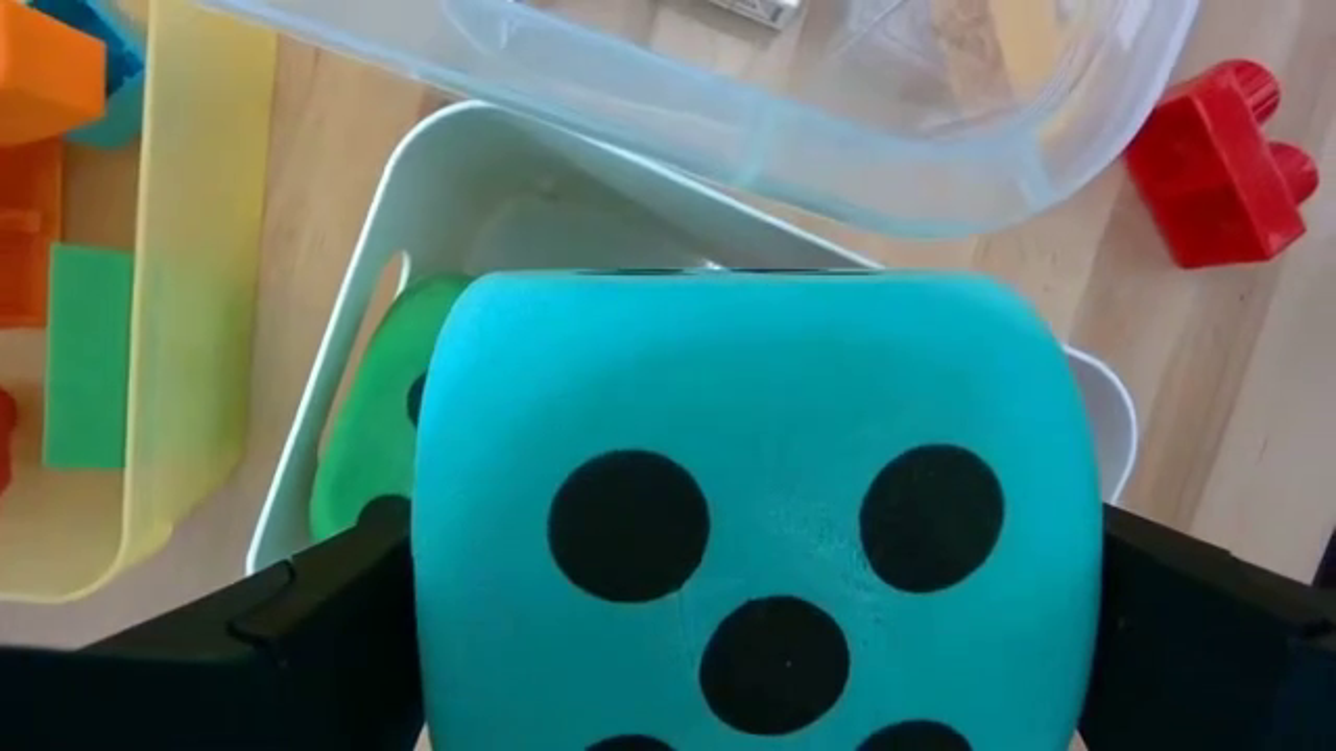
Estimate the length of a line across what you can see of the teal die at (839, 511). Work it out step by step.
Physical size ≈ 7.7 cm
Endpoints: (412, 511), (1101, 511)
Apparent size = 1101 - 412 = 689 px
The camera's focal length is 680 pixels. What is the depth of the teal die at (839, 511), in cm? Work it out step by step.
Depth = focal length · physical size / apparent size = 680 · 7.7 / 689 = 7.6 cm
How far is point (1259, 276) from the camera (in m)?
0.26
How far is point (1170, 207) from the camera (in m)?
0.24
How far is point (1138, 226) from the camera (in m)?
0.25
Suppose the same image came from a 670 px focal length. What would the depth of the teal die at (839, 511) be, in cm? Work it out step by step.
Depth = focal length · physical size / apparent size = 670 · 7.7 / 689 = 7.5 cm
